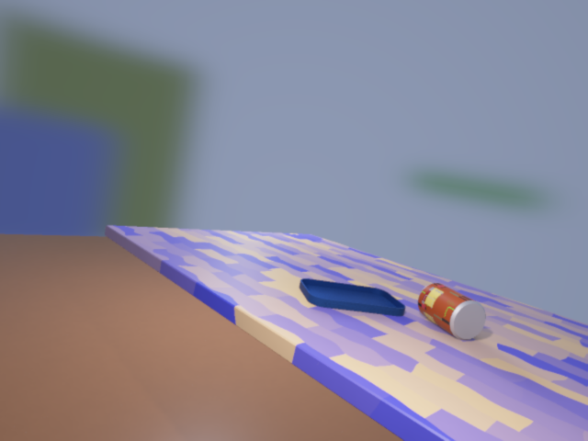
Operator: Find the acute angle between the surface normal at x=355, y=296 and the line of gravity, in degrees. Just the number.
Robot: 0
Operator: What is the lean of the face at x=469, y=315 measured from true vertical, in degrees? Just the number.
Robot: 0
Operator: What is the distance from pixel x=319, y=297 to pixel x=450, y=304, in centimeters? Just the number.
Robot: 24
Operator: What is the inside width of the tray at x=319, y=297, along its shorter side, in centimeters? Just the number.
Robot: 13
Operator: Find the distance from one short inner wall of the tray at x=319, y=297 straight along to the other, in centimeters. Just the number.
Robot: 20
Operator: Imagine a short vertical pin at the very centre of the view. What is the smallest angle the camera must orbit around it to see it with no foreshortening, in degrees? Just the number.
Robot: 6
